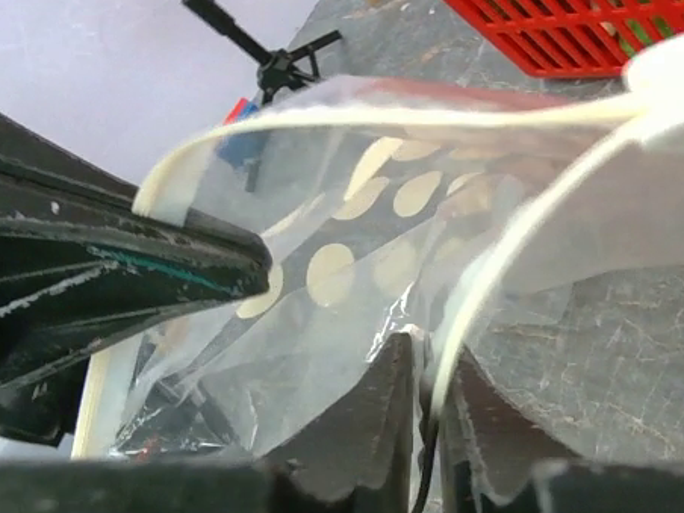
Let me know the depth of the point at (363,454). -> 8.0 centimeters.
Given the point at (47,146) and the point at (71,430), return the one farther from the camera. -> The point at (71,430).
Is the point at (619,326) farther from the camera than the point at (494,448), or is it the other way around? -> The point at (619,326).
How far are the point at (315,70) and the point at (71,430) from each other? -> 36.8 centimeters.
